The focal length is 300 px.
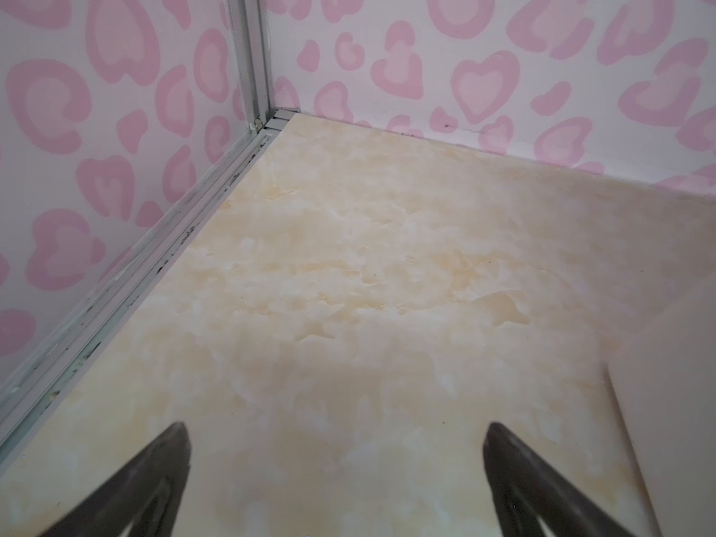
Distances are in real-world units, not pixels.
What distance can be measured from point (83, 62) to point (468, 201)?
352mm

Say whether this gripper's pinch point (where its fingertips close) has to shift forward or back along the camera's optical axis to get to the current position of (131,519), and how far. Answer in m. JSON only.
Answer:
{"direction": "back", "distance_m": 0.029}

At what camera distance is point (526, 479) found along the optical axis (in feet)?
0.25

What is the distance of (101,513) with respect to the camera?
5.8 cm

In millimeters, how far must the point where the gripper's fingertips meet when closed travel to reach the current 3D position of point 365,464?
94

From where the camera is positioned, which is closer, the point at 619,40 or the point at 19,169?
the point at 19,169

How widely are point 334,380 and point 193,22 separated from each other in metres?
0.37

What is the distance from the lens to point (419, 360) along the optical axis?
0.21 meters

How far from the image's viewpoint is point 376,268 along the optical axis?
0.26 meters

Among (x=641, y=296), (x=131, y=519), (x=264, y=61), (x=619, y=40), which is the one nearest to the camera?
(x=131, y=519)

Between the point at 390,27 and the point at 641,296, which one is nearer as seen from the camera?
the point at 641,296

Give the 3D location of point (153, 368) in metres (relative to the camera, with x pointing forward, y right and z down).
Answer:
(0.187, -0.135, 0.061)

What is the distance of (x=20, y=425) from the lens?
0.17 m

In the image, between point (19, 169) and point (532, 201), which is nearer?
point (19, 169)

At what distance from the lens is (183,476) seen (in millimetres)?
88

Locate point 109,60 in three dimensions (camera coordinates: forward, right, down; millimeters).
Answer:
(231, -206, -161)

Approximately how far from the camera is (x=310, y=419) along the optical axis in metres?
0.18

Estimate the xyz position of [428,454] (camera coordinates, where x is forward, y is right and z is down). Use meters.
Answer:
(0.177, 0.039, 0.100)

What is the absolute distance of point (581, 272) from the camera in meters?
0.28

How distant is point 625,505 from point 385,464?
0.13 m

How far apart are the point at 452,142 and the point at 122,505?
0.46 metres

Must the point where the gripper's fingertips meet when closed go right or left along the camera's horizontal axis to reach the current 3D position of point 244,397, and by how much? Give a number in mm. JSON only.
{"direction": "left", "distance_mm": 63}

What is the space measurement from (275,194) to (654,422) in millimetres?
314

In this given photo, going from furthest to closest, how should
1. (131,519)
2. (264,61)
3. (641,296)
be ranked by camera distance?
1. (264,61)
2. (641,296)
3. (131,519)

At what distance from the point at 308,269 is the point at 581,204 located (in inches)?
11.69

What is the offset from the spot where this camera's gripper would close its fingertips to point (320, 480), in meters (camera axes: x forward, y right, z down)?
(0.070, -0.012, 0.058)

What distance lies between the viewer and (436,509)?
0.16m
